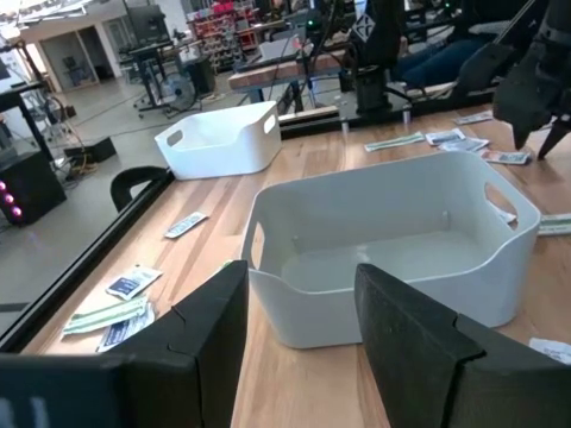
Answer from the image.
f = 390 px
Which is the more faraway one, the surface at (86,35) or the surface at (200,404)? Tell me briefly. My answer is the surface at (86,35).
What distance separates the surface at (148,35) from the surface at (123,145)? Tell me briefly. I get 1.09 m.
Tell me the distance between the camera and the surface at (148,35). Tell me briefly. 3.67 m from the camera.
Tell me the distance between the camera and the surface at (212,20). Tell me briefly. The camera is 3.75 m from the surface at (212,20).
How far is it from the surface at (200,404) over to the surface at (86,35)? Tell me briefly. Just about 5.12 m.
